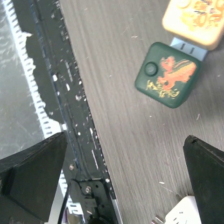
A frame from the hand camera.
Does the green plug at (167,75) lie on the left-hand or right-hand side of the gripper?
Right
